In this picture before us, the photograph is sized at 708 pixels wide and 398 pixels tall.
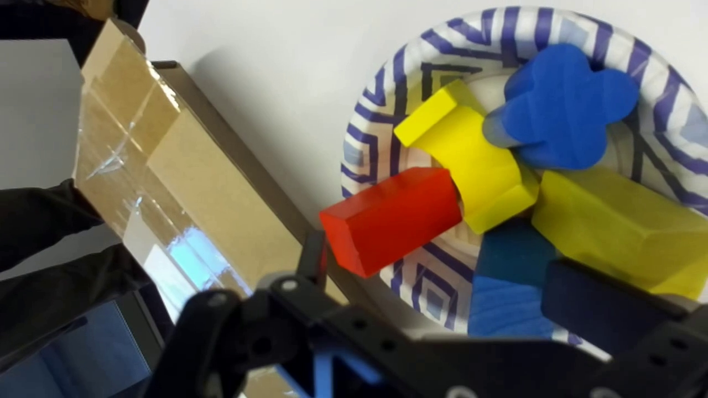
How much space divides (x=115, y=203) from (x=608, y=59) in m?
0.29

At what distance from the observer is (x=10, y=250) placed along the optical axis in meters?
0.91

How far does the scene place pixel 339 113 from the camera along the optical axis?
23.3cm

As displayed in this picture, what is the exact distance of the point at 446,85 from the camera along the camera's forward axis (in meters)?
0.17

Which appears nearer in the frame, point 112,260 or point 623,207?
point 623,207

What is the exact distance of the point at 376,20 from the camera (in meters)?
0.20

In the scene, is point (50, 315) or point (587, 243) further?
point (50, 315)

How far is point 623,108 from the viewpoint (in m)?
0.13

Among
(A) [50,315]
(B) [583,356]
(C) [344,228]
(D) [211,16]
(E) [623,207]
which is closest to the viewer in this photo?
(B) [583,356]

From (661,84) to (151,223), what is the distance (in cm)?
26.6

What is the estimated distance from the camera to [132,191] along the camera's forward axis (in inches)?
9.87

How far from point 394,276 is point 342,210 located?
48 millimetres

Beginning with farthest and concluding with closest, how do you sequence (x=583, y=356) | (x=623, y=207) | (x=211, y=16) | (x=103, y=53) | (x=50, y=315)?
(x=50, y=315) → (x=211, y=16) → (x=103, y=53) → (x=623, y=207) → (x=583, y=356)

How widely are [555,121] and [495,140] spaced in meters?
0.03

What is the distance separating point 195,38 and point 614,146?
0.804 feet

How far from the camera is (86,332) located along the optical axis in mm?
2542

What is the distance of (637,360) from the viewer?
0.08 metres

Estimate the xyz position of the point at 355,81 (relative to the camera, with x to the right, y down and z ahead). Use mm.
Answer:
(-1, -64, 221)

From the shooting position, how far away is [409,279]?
0.646 feet

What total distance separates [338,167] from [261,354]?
0.485 feet

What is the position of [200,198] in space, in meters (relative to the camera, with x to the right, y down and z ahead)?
(-0.084, -0.001, 0.217)

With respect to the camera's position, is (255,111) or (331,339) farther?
(255,111)

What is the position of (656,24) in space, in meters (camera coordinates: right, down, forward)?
(0.114, -0.067, 0.155)
